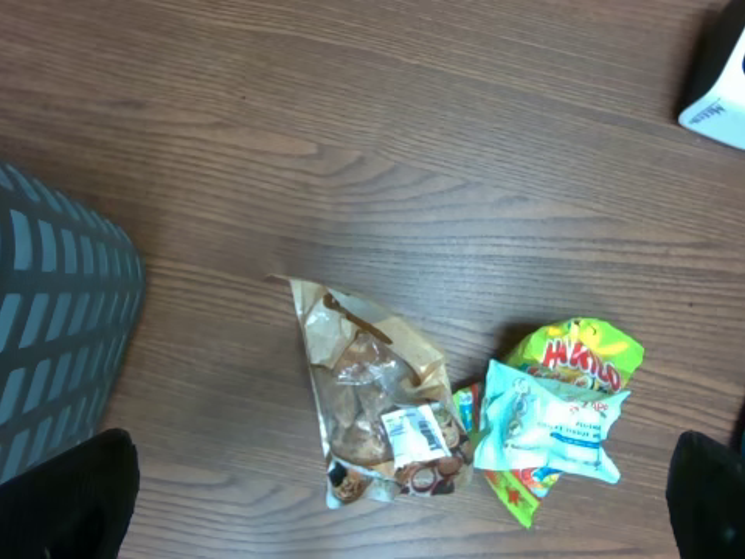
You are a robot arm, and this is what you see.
- I want to know the distance between the gripper fingertips and the grey slatted bin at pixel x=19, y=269.
- roughly 19 cm
